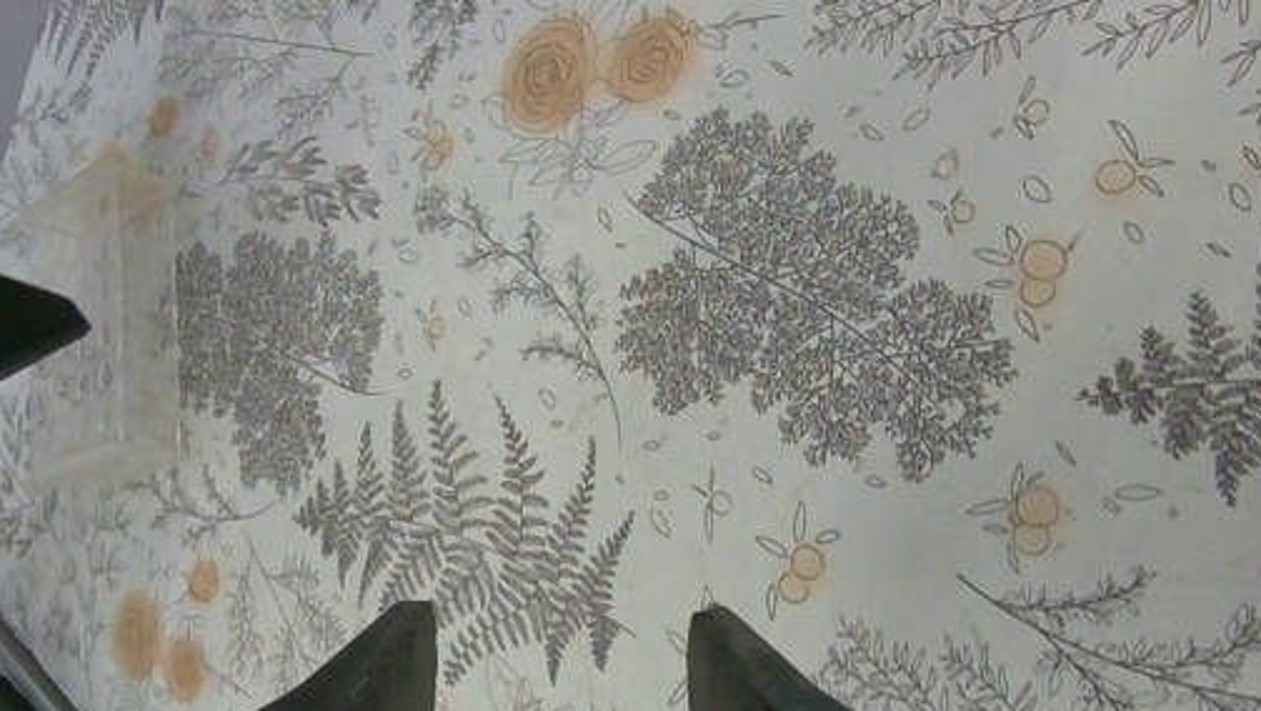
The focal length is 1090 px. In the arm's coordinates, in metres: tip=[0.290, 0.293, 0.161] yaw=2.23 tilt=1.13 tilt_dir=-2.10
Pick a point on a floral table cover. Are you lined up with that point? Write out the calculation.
Floral table cover: at (934, 266)
Spot straight below the gripper: (944, 624)
Gap right in the picture ≈ 0.003 m
Gap up in the picture ≈ 0.092 m
Picture right, in the arm's axes = (cos(yaw), sin(yaw)) = (cos(2.23), sin(2.23)) = (-0.612, 0.790)
Picture up, in the arm's axes = (-sin(yaw), cos(yaw)) = (-0.790, -0.612)
Move = gap right · picture right + gap up · picture up = 0.003 · (-0.612, 0.790) + 0.092 · (-0.790, -0.612) = (-0.075, -0.054) m
Target = tip + move = (0.290, 0.293) + (-0.075, -0.054) = (0.215, 0.239) m
Length of the move = √((-0.075)² + (-0.054)²) = 0.092 m
Lined up (within 0.02 m)? 0.092 ≥ 0.02, so no
